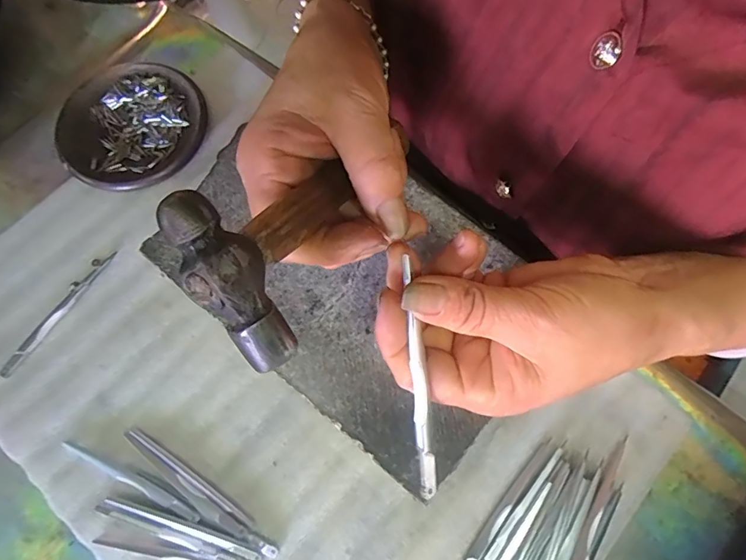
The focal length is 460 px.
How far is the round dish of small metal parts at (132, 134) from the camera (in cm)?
36.6
